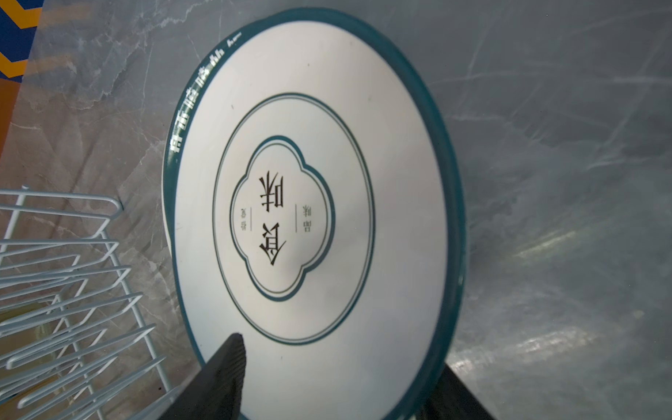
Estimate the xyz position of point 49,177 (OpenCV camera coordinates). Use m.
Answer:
(-0.382, -0.040, 0.316)

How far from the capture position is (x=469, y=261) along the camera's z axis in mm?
116

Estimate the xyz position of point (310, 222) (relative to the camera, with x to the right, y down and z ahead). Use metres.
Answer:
(-0.012, 0.005, 0.119)

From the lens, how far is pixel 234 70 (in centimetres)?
13.1

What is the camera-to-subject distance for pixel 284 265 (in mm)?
128

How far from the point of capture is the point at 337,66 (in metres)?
0.102

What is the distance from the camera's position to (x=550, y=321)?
0.348ft

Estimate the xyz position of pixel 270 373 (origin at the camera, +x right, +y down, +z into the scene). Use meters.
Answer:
(-0.034, 0.079, 0.128)

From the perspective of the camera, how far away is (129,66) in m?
0.215

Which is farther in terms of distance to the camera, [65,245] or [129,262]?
[65,245]

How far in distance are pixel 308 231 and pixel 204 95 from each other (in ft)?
0.333

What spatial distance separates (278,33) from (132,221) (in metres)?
0.232

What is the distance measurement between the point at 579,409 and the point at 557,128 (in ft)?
0.354

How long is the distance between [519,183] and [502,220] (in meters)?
0.016

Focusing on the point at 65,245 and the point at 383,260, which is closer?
the point at 383,260

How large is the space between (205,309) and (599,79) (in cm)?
21.5

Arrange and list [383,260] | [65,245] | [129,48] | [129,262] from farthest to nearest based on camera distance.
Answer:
[65,245]
[129,262]
[129,48]
[383,260]

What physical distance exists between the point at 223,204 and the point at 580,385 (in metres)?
0.188

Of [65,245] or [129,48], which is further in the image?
[65,245]

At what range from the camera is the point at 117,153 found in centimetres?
23.8

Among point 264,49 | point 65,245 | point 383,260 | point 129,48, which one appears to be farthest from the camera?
point 65,245

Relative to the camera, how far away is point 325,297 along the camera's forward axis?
11.5 cm

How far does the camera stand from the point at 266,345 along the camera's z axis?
0.431ft
